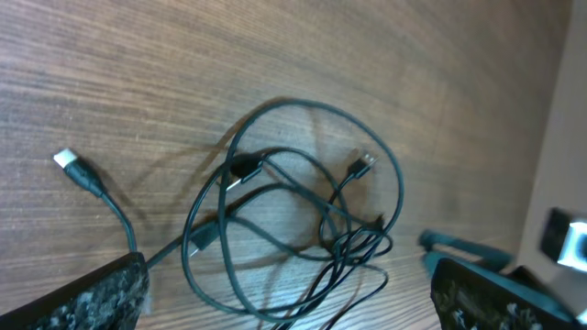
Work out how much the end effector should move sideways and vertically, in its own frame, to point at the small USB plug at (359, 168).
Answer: 6.3cm to the right; 5.4cm down.
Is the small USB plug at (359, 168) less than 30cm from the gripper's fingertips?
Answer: Yes.
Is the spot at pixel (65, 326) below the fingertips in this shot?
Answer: Yes.
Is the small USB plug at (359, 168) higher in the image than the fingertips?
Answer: Yes.
